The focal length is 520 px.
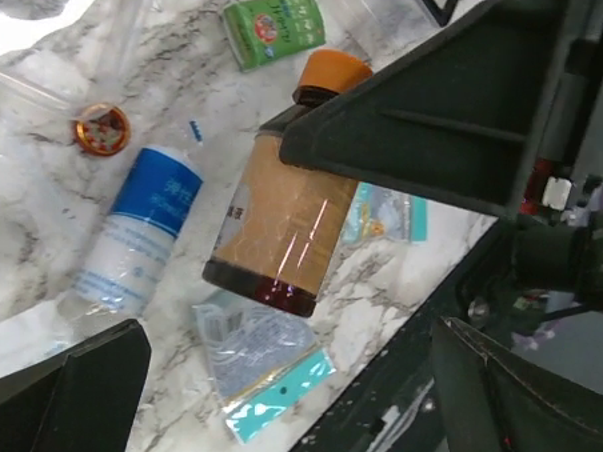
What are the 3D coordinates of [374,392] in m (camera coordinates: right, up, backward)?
(0.056, -0.128, -0.394)

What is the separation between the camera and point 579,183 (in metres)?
0.15

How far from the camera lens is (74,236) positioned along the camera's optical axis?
0.830ft

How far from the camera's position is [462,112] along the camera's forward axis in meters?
0.17

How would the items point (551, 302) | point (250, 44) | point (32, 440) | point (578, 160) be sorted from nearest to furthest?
point (32, 440), point (578, 160), point (250, 44), point (551, 302)

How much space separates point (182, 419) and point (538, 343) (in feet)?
1.36

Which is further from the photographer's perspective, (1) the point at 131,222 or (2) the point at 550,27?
(1) the point at 131,222

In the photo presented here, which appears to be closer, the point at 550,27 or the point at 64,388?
the point at 64,388

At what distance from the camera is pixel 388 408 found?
0.41 m

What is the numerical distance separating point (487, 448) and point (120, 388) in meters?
0.09

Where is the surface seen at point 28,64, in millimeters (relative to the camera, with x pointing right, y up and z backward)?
(-122, 72, -240)

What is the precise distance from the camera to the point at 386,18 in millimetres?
385

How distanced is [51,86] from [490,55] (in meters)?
0.19

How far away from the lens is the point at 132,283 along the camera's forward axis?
24.0cm

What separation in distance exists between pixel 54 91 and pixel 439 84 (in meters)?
0.18

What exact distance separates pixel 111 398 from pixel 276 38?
231mm

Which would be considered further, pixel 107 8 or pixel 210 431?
pixel 210 431

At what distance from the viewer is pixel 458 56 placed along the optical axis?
165 millimetres

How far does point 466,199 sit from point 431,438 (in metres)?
0.34

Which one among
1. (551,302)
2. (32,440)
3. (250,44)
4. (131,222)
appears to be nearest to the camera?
(32,440)

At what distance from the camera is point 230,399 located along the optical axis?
307mm

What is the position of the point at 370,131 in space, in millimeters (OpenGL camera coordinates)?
(23, 31, -175)

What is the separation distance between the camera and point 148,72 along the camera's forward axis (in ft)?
0.90
